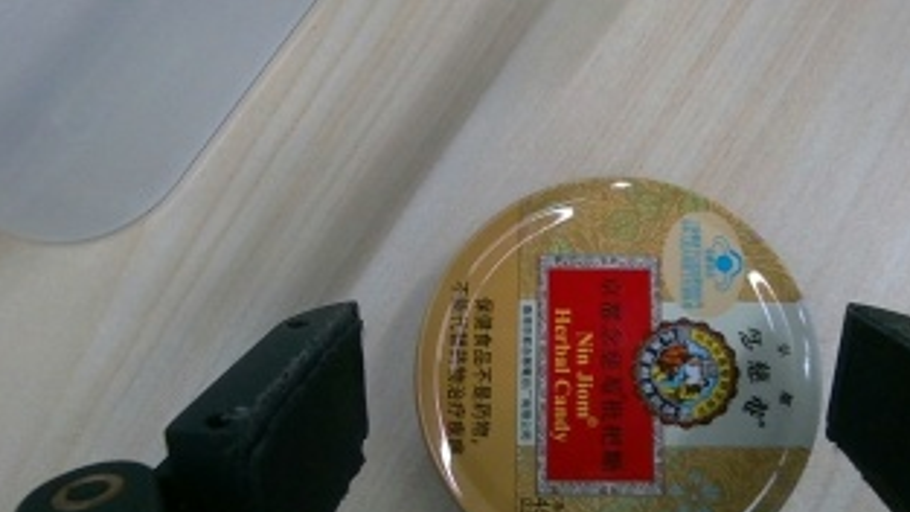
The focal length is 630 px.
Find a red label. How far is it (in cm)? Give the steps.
Position in the image: (600, 298)
Edges: (600, 269), (600, 481)
Size in pixels = 481 - 269 = 212 px
Physical size ≈ 3.6 cm
Distance from the camera = focal length × physical size / size in pixels = 630 × 3.6 / 212 = 10.7 cm
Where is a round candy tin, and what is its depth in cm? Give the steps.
Position in the image: (617, 385)
Edges: (420, 382), (818, 382)
Size in pixels = 818 - 420 = 398 px
Physical size ≈ 6.8 cm
Distance from the camera = focal length × physical size / size in pixels = 630 × 6.8 / 398 = 10.8 cm
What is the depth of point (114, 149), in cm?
13.9
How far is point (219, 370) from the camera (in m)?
0.132
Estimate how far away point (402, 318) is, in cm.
13.4
